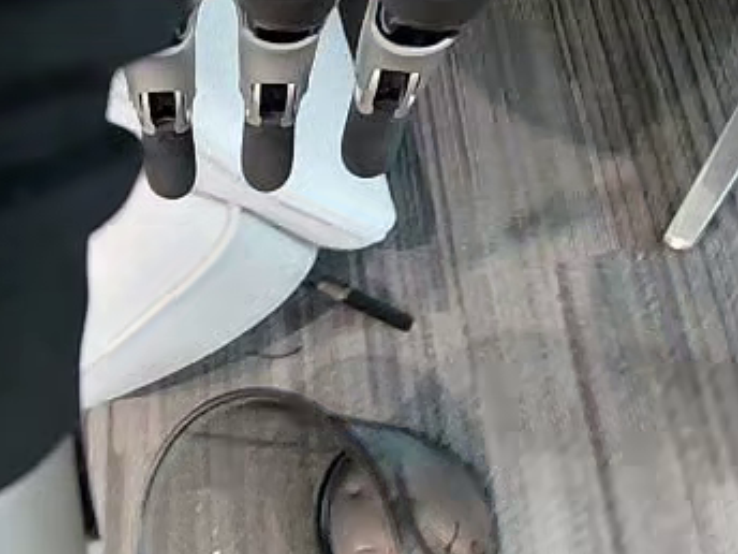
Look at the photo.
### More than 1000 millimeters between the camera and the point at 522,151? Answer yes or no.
No

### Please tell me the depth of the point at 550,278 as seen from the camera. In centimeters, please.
Approximately 64.8 centimeters

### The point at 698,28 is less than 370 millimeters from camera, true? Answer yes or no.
No

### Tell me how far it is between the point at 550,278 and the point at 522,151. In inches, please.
Approximately 5.1 inches

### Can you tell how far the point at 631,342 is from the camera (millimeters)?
Approximately 610 millimeters

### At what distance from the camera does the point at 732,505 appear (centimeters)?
Approximately 56.3 centimeters

